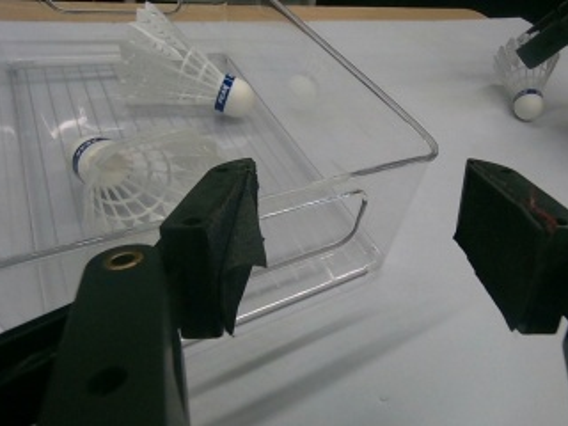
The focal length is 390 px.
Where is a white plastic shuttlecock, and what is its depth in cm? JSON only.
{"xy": [522, 80], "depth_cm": 36.9}
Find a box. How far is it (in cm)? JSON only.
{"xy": [341, 151], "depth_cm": 22.6}
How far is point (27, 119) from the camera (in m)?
0.234
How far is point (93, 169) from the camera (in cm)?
18.2
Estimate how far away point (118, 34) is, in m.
0.331
